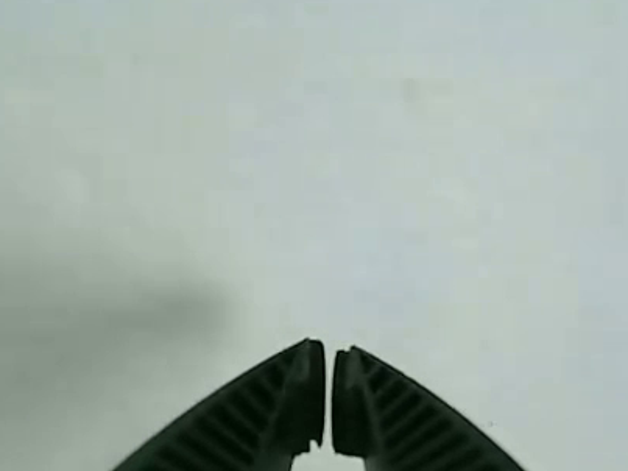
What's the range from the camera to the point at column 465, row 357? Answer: about 0.174 m
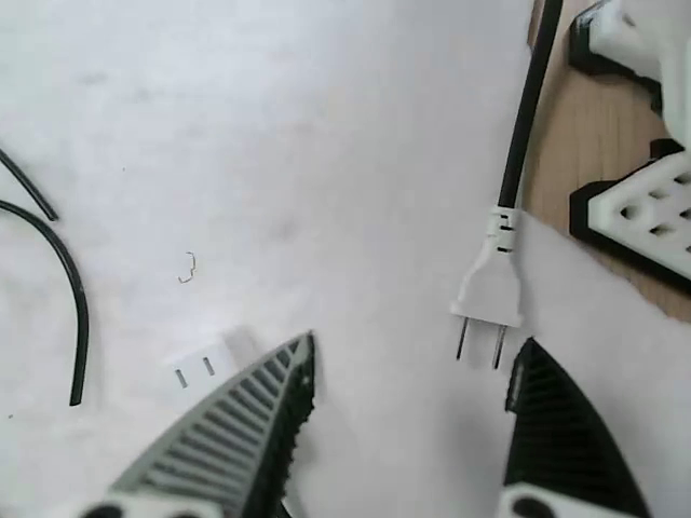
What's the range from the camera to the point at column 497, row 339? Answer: about 0.167 m
